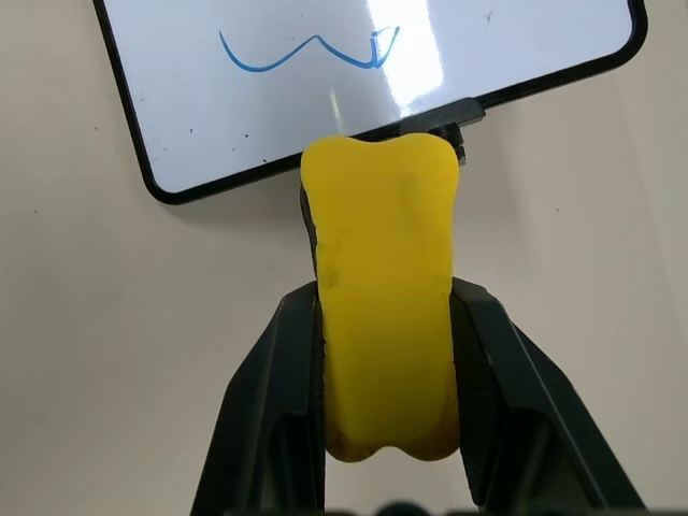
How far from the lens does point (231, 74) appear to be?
0.556 ft

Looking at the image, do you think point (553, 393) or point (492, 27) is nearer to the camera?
point (553, 393)

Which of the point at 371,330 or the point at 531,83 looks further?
the point at 531,83

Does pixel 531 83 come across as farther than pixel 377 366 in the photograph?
Yes

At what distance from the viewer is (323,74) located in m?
0.161

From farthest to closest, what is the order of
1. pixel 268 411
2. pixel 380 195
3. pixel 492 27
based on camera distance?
pixel 492 27
pixel 380 195
pixel 268 411

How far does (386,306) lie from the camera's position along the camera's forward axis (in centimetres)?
8.0

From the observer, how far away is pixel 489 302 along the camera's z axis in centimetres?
7.8

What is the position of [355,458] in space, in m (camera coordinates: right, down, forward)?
(0.003, 0.037, 0.078)

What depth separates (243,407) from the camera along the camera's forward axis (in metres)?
0.063

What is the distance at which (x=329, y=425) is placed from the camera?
0.077 meters

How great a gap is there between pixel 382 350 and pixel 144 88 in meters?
0.159

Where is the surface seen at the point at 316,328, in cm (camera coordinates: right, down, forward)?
(-0.4, 1.3, 7.7)

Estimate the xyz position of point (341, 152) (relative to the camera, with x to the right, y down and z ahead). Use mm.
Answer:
(1, -22, 89)

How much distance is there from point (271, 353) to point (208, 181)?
0.127 m

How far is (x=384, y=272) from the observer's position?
0.268 feet

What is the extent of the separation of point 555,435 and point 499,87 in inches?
4.82

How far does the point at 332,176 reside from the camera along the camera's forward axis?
0.088m

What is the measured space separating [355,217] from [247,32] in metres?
0.121

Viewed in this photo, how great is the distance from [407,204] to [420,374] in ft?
0.107

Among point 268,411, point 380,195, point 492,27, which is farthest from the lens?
point 492,27

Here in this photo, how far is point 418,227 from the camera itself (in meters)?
0.083

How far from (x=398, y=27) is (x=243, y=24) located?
61 millimetres
